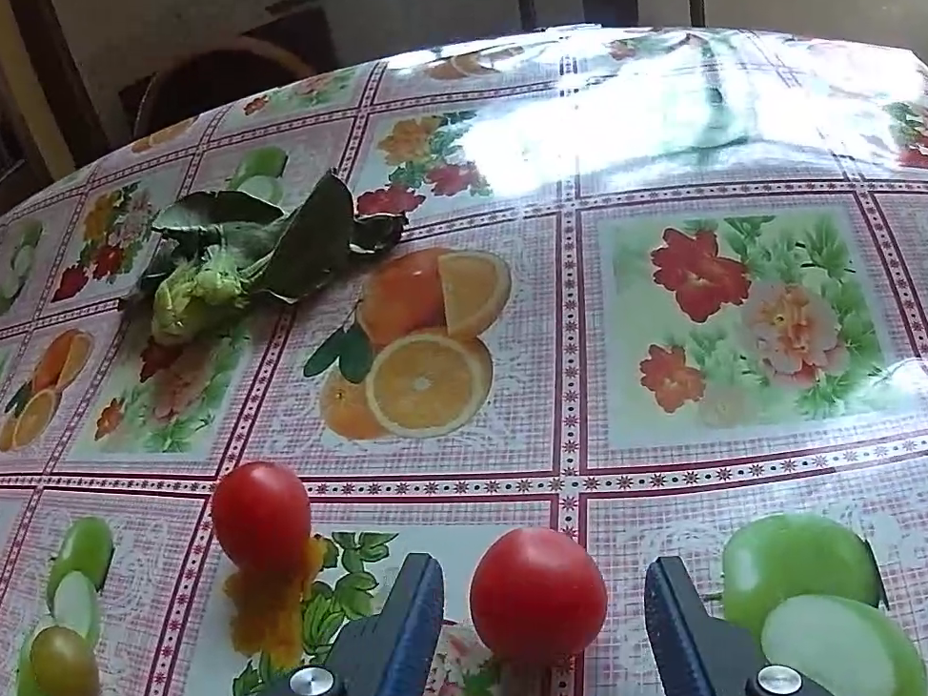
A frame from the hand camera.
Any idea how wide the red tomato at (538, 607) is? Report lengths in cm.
3.1 centimeters

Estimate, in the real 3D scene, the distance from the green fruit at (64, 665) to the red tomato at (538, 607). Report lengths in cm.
15.2 centimeters

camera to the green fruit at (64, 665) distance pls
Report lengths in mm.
124 millimeters

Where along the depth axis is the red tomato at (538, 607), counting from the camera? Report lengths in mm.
119 millimeters

